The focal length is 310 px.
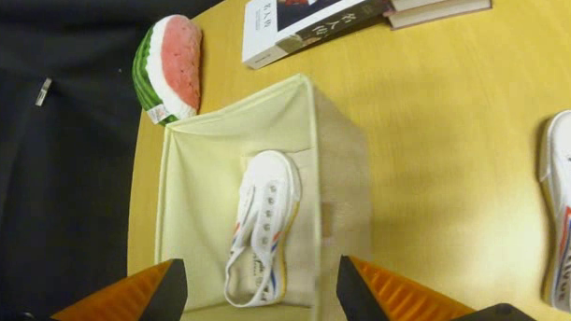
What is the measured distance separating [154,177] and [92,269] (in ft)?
1.812

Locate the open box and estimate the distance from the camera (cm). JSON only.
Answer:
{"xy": [194, 173], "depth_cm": 37.2}

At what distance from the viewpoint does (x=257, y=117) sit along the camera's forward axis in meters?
0.323

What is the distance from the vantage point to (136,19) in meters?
0.743

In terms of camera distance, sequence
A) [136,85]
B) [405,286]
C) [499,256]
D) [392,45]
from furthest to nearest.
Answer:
[136,85], [392,45], [499,256], [405,286]

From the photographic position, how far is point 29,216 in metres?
0.749

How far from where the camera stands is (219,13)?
66.0 cm

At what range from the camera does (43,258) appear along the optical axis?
2.438 ft

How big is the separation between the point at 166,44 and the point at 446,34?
1.665ft

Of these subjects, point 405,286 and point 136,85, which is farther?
point 136,85

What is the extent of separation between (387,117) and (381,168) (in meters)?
0.078

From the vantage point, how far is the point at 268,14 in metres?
0.490

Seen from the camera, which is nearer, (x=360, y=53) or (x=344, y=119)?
(x=344, y=119)

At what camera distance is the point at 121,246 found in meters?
0.936

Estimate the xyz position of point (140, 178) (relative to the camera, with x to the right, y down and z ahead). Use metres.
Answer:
(-0.368, 0.057, 0.722)

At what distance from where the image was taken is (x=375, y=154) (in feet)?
1.262

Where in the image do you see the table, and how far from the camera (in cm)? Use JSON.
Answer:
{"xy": [461, 106], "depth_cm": 33.2}

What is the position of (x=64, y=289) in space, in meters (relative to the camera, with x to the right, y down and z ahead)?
(-0.742, 0.528, 0.757)

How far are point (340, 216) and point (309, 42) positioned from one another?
33.0cm
